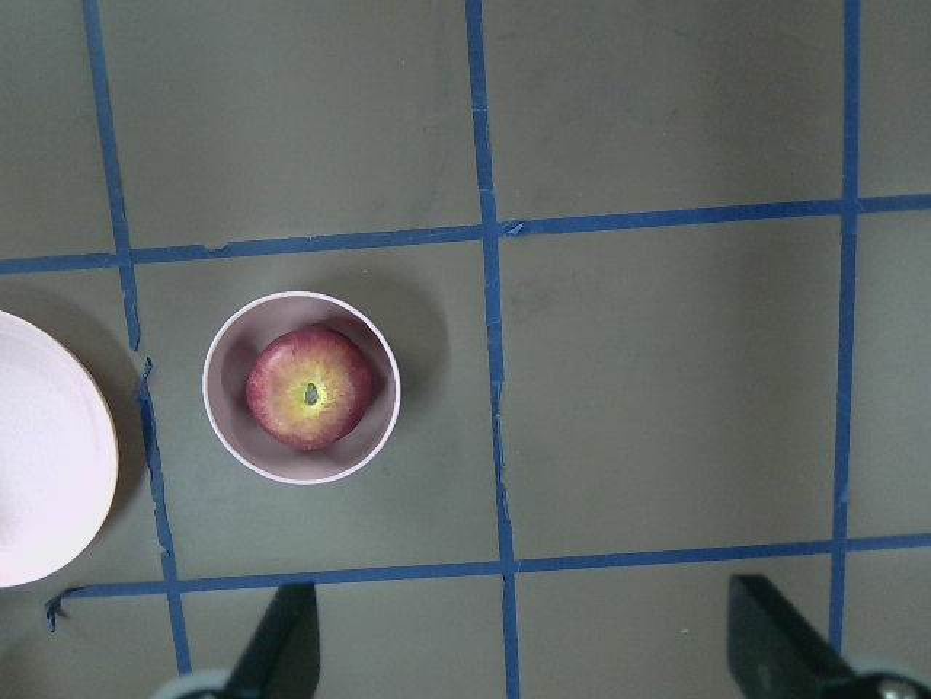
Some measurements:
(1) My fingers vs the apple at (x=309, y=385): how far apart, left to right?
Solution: Left by 10.7 centimeters.
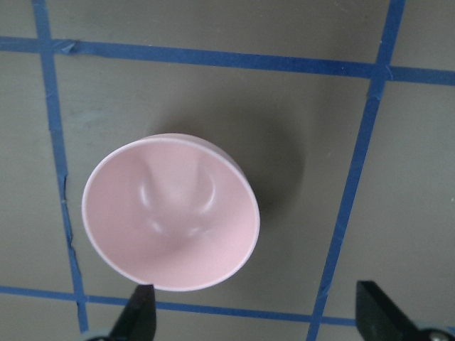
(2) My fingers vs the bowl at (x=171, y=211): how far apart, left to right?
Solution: Left by 6.2 centimeters.
